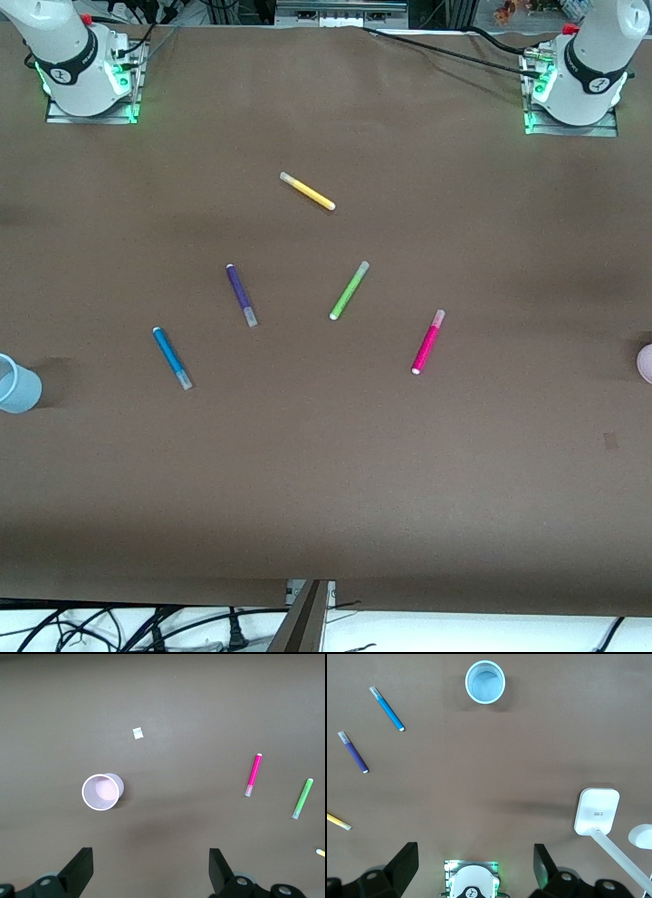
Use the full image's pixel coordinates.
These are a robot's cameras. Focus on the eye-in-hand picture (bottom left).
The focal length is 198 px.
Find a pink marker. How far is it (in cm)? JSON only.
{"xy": [253, 774], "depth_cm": 57.6}
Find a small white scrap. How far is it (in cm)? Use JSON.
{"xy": [137, 732], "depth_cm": 55.4}
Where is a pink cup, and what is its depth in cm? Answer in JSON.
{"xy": [102, 792], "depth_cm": 54.8}
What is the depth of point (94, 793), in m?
0.525
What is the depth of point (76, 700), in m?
0.537
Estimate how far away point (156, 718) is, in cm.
55.3
